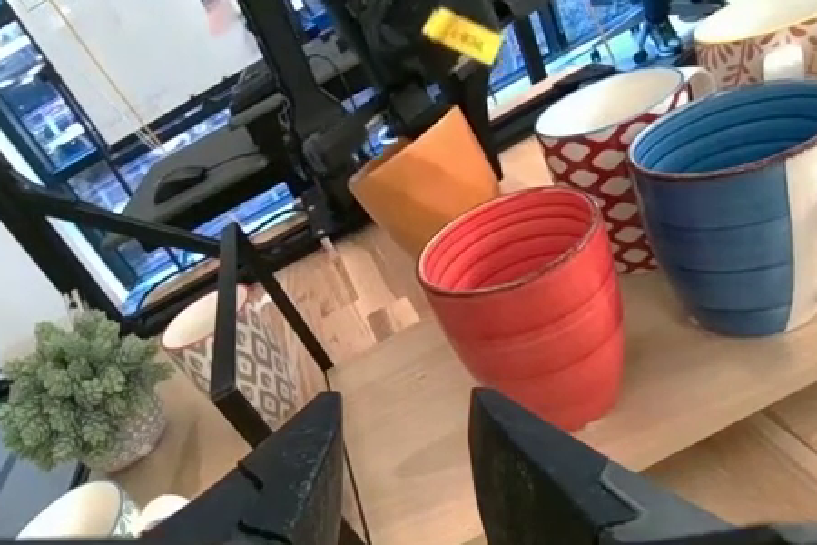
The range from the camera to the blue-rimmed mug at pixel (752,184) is 236mm.
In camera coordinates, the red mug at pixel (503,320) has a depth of 253mm.
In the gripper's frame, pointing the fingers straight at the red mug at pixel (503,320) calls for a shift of 55mm to the right and 36mm down.
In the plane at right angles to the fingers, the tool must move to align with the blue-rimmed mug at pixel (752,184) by 151mm to the right and 22mm up.
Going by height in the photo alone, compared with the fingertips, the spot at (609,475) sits lower.
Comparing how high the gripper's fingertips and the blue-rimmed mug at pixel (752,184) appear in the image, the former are lower.
